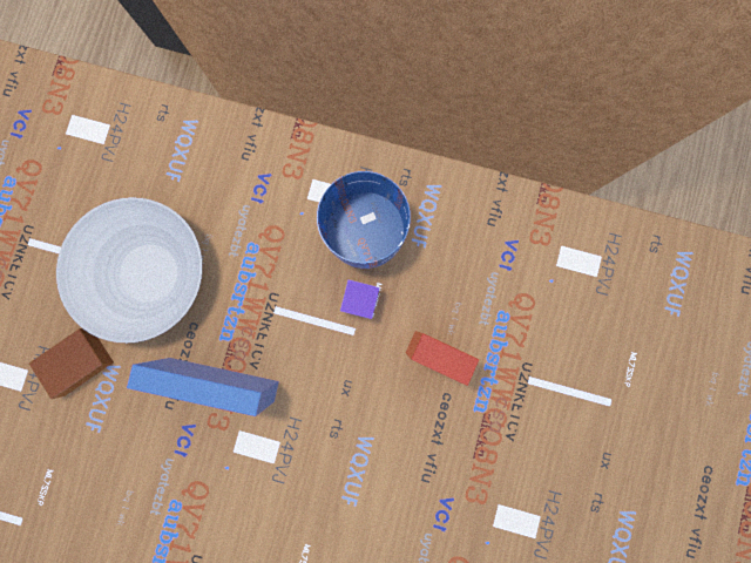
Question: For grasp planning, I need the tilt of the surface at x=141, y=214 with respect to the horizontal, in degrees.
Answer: 45

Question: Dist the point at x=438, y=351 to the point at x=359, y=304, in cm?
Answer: 10.5

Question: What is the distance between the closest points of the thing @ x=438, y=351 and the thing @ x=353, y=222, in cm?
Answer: 8.3

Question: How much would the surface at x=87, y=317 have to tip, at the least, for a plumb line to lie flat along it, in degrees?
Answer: 43

